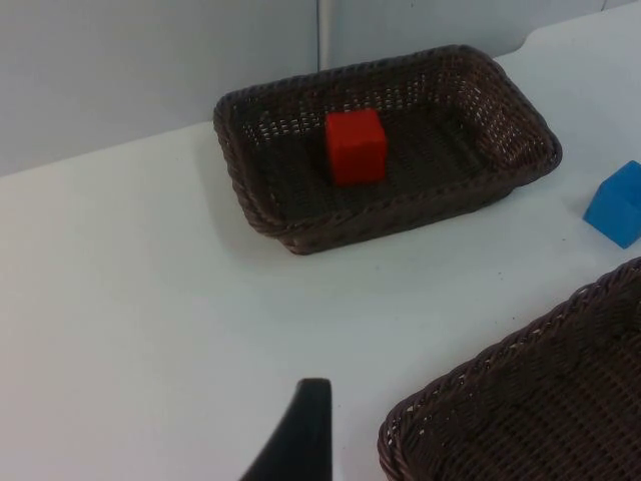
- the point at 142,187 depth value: 62 cm
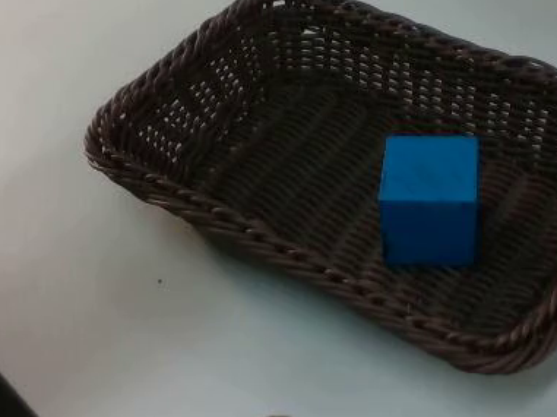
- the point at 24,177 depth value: 59 cm
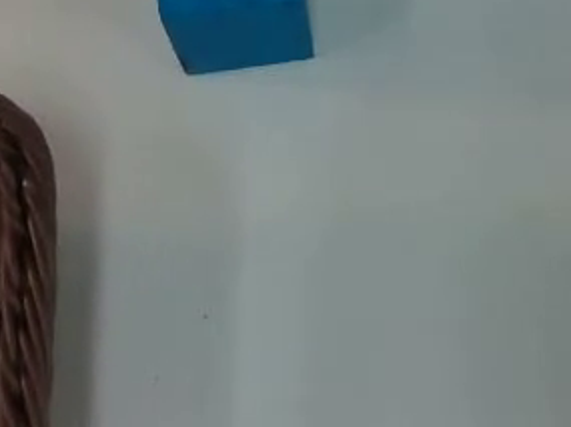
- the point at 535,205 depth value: 43 cm
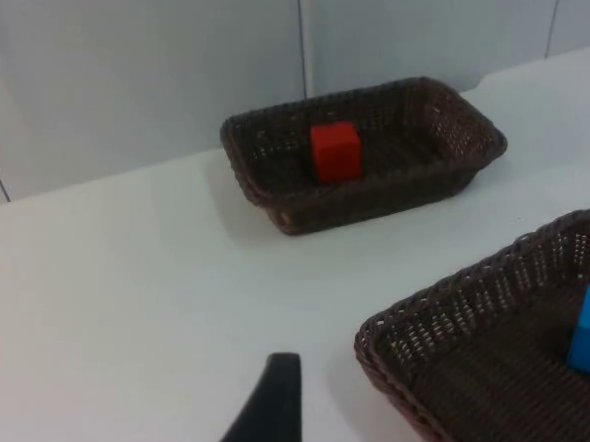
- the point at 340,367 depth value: 53 cm
